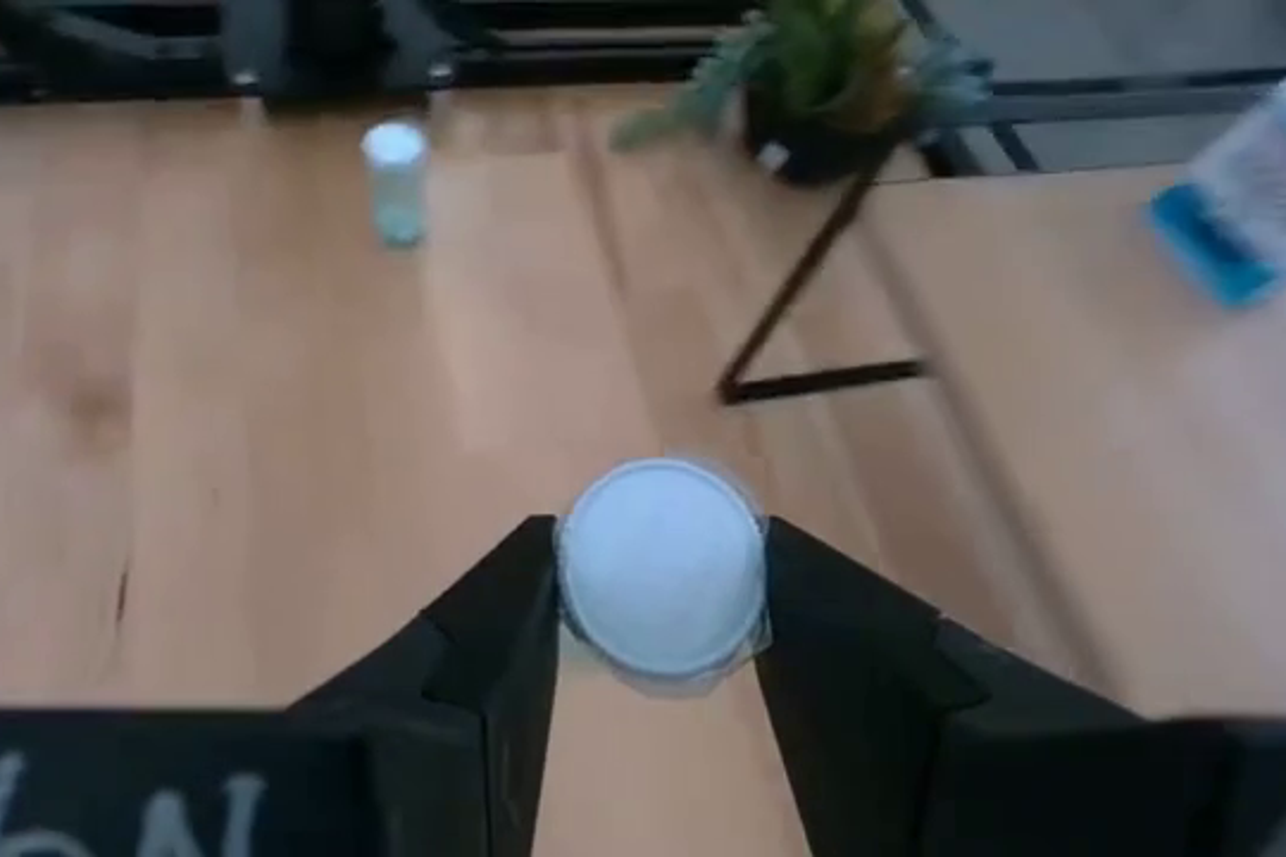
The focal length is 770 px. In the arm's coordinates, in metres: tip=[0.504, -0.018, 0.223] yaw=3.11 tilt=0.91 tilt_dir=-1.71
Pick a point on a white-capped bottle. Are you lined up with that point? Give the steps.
White-capped bottle: at (660, 567)
Spot straight below the gripper: (646, 552)
Offset right in the image ≈ -0.003 m
Offset up in the image ≈ -0.008 m
Image right, in the arm's axes = (cos(yaw), sin(yaw)) = (cos(3.11), sin(3.11)) = (-1.000, 0.032)
Image up, in the arm's axes = (-sin(yaw), cos(yaw)) = (-0.032, -1.000)
Move = offset right × image right + offset up × image up = -0.003 × (-1.000, 0.032) + (-0.008) × (-0.032, -1.000) = (0.003, 0.008) m
Goal = tip + move = (0.504, -0.018) + (0.003, 0.008) = (0.507, -0.010) m
Distance to move = √(0.003² + 0.008²) = 0.009 m
Lined up (within 0.02 m)? 0.009 < 0.02, so yes
